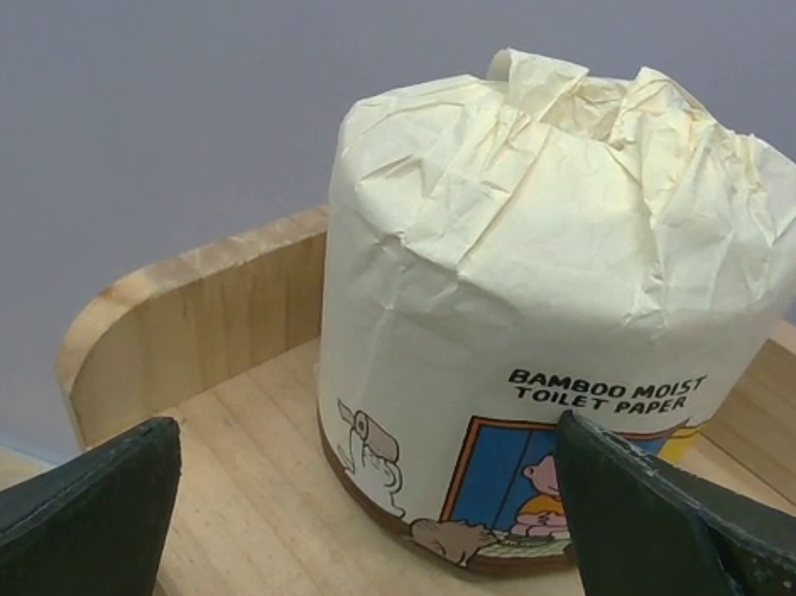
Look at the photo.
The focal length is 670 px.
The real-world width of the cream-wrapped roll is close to 10.2 centimetres.
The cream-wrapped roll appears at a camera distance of 12.6 centimetres.
